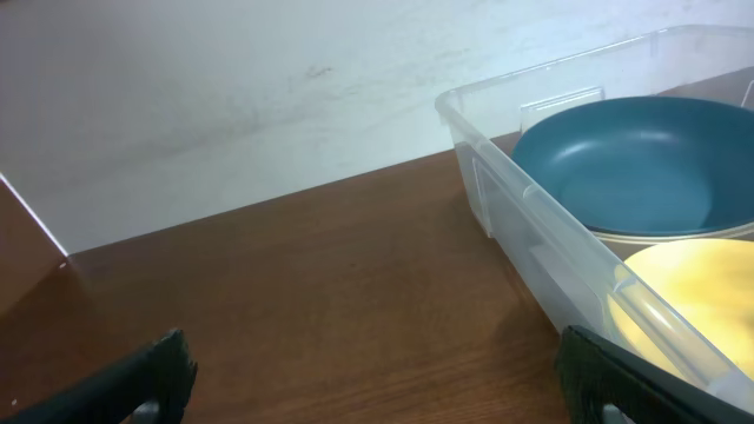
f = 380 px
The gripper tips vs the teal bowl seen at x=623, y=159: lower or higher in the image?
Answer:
lower
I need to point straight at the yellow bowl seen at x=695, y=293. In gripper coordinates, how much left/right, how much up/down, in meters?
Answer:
right: 0.204 meters, then down: 0.081 meters
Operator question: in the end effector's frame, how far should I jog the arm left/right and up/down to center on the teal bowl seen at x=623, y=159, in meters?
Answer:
right: 0.252 meters, then down: 0.050 meters
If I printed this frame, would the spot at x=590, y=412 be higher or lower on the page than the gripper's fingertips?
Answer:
lower
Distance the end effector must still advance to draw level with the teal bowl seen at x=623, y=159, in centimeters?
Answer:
~30.4 centimeters
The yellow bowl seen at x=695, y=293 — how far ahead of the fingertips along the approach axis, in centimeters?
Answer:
~12.5 centimeters
